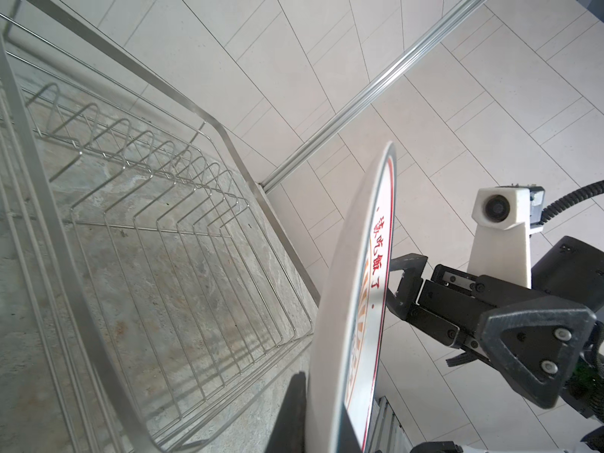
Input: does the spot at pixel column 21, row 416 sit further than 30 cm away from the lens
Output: No.
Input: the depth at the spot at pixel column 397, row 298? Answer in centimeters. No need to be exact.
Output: 26 cm.
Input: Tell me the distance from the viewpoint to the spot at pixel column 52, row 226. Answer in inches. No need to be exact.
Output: 6 in.
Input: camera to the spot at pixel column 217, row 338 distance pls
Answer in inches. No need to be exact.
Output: 13 in.
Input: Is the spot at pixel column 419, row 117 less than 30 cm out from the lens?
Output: No.
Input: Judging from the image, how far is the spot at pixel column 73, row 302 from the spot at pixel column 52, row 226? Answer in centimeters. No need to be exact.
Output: 4 cm.
